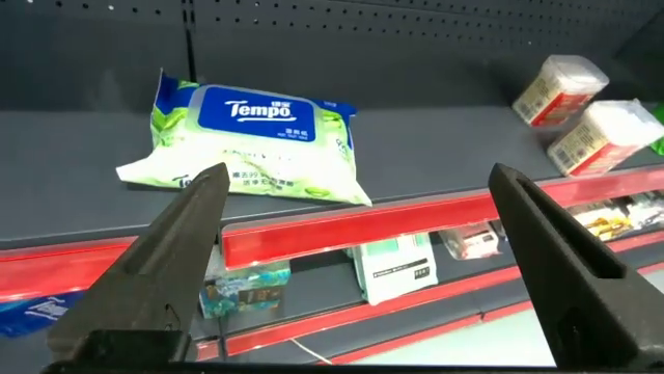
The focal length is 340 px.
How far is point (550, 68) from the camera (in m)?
0.448
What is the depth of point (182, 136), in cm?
26.6
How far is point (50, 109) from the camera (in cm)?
31.2
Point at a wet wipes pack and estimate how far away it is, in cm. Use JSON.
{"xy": [259, 140], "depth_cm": 27.7}
